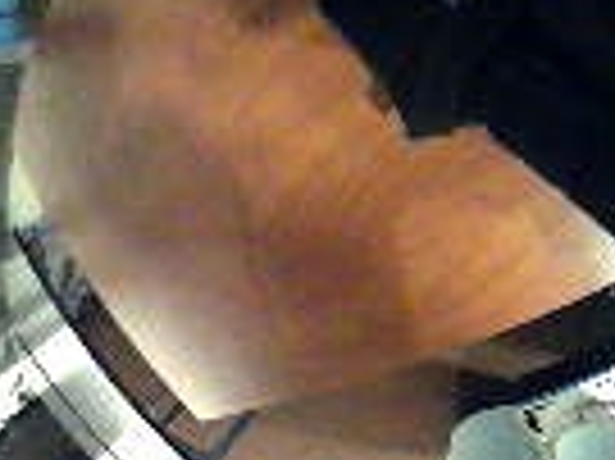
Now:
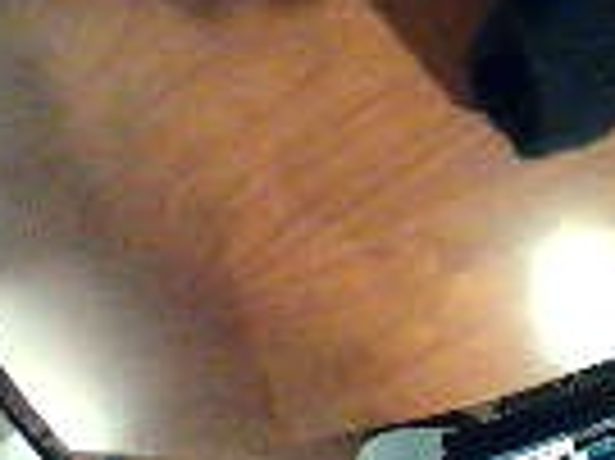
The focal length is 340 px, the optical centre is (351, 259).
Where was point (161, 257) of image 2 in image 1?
[295, 233]
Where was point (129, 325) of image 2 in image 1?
[268, 289]
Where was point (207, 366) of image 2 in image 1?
[328, 312]
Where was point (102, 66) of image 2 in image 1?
[240, 108]
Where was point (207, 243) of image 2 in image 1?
[328, 219]
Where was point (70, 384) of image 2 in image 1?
[208, 352]
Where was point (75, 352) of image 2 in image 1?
[216, 322]
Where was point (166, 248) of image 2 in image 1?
[298, 226]
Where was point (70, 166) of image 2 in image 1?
[220, 178]
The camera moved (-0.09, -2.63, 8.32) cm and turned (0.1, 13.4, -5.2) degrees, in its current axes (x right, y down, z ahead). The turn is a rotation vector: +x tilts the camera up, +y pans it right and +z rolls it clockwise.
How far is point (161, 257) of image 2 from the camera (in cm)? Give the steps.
Match in image 1: (295, 233)
Lens distortion: too large to triangulate
Depth ≈ 17.6 cm
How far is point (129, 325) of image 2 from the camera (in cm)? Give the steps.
Match in image 1: (268, 289)
Lens distortion: too large to triangulate
Depth ≈ 20.5 cm
